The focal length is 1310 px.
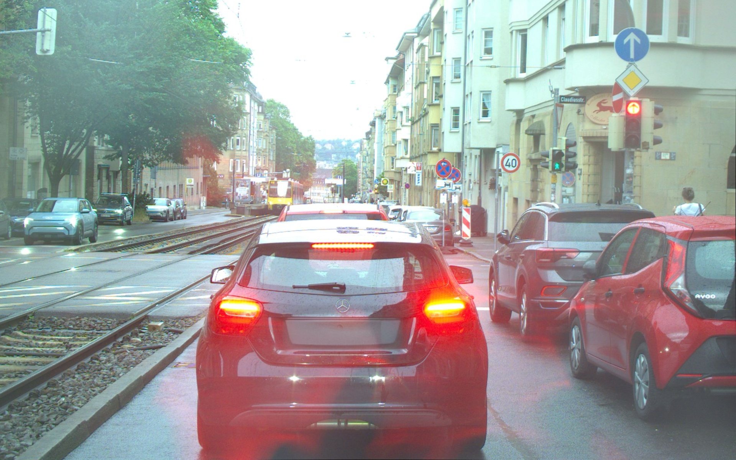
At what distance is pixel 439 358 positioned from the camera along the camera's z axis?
299 inches

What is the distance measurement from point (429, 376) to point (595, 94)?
29620 mm

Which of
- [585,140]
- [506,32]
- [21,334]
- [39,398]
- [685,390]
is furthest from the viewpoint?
[506,32]

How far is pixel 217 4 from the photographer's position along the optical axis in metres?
77.8

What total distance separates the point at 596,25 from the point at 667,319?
26.9 m

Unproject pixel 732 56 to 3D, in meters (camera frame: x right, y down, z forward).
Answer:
(9.55, -4.35, 34.18)

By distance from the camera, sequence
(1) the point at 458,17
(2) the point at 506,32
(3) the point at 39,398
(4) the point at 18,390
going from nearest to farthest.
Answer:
(3) the point at 39,398, (4) the point at 18,390, (2) the point at 506,32, (1) the point at 458,17

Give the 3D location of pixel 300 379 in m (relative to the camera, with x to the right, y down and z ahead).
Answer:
(-0.37, 0.88, 7.53)

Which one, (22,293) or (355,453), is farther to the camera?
(22,293)

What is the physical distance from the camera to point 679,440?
28.7 ft

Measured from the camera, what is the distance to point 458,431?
7.60 m

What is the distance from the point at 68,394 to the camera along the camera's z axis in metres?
10.7

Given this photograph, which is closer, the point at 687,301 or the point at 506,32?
the point at 687,301

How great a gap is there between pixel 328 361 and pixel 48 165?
6606 cm

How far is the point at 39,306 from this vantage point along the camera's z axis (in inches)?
686

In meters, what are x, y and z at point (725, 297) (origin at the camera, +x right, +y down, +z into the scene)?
(2.50, 0.50, 9.11)

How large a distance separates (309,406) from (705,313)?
304 centimetres

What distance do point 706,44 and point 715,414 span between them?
2656cm

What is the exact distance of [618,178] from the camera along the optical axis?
35629 millimetres

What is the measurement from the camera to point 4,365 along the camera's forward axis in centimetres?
1302

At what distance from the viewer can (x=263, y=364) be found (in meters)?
7.63

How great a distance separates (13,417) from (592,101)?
24503 millimetres

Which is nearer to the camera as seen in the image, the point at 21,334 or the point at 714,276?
the point at 714,276
